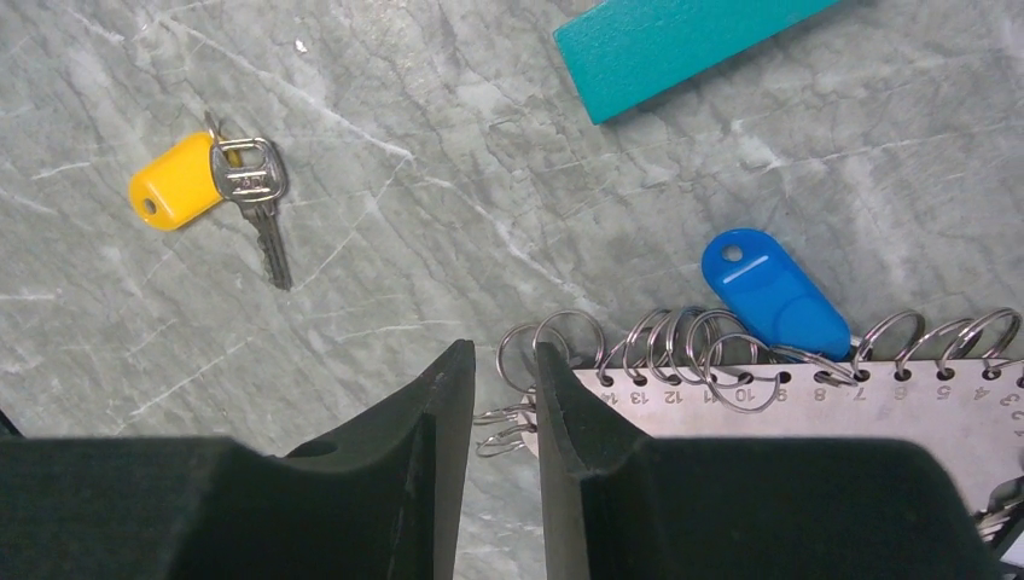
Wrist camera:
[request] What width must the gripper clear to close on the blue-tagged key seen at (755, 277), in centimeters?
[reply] 2.1cm
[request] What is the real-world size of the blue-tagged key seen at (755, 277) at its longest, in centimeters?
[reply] 4.4cm
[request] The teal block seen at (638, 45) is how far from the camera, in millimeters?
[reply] 125mm
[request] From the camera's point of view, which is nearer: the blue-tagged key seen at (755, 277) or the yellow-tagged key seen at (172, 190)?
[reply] the blue-tagged key
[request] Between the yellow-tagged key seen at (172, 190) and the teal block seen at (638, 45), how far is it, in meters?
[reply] 0.163m
